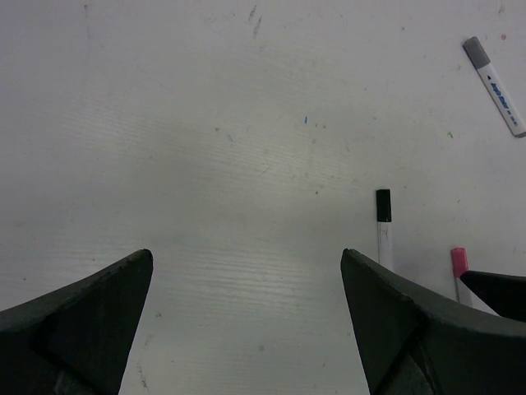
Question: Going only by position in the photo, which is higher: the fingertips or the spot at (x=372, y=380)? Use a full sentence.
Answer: In the photo, the fingertips appear higher than the spot at (x=372, y=380).

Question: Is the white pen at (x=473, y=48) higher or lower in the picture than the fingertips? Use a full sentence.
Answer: The white pen at (x=473, y=48) is higher in the picture.

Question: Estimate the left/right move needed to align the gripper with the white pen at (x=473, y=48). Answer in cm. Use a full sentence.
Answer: The arm's lateral step to align the jaws with the white pen at (x=473, y=48) is 21.8 cm to the right.

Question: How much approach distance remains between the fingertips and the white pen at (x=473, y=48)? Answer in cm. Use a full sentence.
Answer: Measured along the approach axis, the fingertips are short of the white pen at (x=473, y=48) by 24.4 cm.

